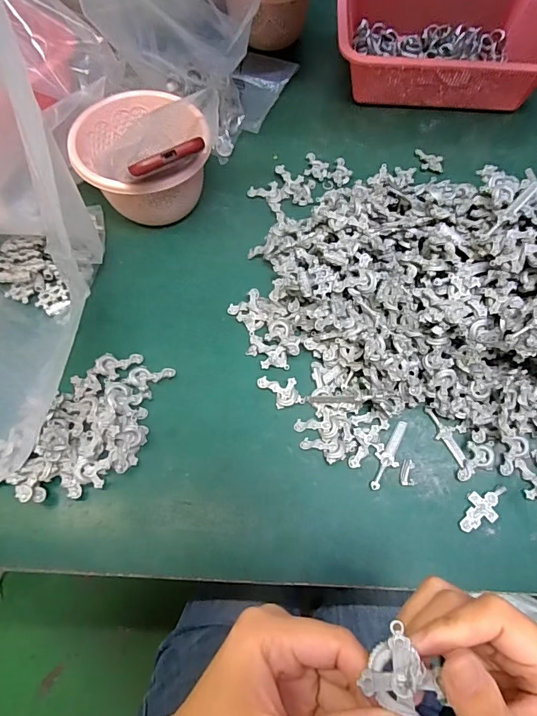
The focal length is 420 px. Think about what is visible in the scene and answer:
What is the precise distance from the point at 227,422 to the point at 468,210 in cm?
33.2

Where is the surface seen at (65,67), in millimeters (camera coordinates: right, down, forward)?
(-244, -350, 555)

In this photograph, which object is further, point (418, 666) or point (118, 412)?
point (118, 412)

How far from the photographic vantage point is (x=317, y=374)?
444 millimetres

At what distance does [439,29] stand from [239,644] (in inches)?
34.16

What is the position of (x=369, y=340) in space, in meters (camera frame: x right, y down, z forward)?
(0.098, -0.016, 0.404)

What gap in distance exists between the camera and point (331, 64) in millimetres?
667

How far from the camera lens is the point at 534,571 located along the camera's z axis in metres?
0.356

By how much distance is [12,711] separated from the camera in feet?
2.987

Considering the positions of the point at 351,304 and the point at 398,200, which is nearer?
the point at 351,304

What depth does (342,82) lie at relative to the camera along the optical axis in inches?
25.94

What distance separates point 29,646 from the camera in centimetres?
95.9

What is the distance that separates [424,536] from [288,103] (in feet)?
2.004

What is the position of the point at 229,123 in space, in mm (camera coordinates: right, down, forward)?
(-52, -316, 604)

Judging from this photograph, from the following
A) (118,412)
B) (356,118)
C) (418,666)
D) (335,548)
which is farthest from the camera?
(356,118)

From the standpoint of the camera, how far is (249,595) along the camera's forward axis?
0.492 metres

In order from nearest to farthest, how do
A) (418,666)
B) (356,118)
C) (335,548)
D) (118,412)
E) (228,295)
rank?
1. (418,666)
2. (335,548)
3. (118,412)
4. (228,295)
5. (356,118)

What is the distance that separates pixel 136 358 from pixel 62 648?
2.924ft

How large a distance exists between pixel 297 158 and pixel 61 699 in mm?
1182

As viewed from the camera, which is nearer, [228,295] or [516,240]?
[516,240]

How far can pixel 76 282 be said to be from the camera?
1.624ft

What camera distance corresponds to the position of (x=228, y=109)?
60.9 cm

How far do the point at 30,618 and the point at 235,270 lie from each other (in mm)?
986
